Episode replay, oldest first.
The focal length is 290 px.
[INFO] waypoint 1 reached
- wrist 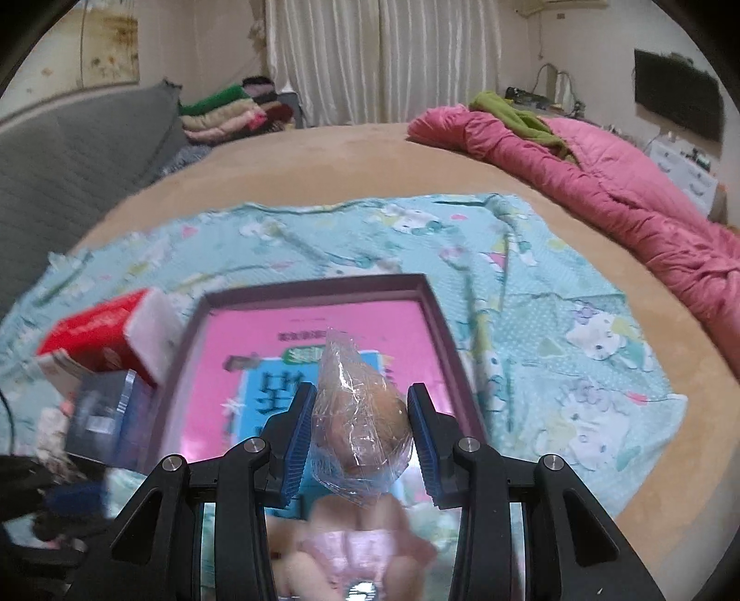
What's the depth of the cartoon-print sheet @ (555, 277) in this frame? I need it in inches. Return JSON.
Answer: {"answer_in": 11.2}
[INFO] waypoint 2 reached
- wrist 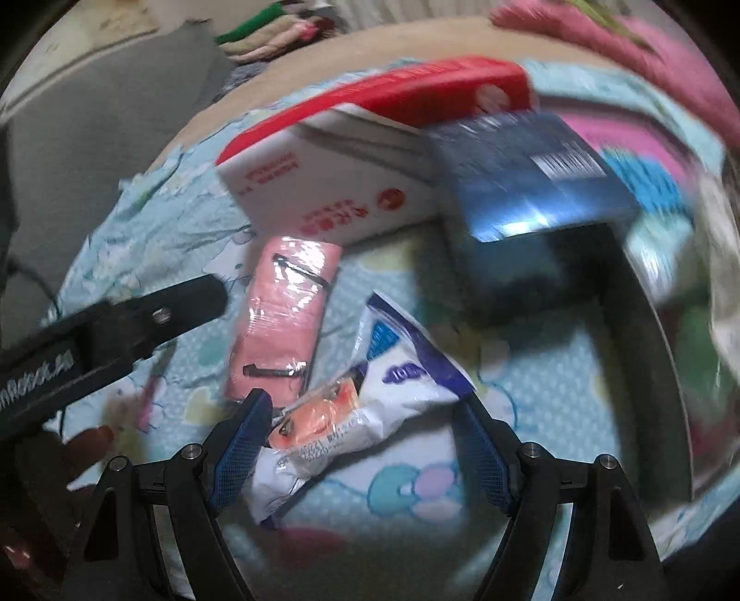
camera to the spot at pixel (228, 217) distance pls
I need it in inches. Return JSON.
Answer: {"answer_in": 9.1}
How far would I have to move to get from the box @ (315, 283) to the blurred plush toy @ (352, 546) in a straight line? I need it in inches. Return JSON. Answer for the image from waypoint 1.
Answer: {"answer_in": 8.6}
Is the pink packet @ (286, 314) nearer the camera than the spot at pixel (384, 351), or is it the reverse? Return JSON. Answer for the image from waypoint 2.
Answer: {"answer": "spot at pixel (384, 351)"}
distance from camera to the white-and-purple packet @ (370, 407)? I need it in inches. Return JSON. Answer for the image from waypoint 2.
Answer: {"answer_in": 3.9}
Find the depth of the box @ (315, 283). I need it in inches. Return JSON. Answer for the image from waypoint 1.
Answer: {"answer_in": 10.4}
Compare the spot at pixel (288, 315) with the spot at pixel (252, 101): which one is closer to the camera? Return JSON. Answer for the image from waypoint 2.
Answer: {"answer": "spot at pixel (288, 315)"}
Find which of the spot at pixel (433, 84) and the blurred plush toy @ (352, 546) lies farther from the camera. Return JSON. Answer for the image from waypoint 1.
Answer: {"answer": "spot at pixel (433, 84)"}
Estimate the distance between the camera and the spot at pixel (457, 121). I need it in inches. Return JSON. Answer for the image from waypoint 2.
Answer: {"answer_in": 4.0}
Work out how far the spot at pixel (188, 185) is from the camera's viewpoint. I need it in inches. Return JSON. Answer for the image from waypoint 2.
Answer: {"answer_in": 13.0}
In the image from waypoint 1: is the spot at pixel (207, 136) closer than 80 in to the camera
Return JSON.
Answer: {"answer": true}
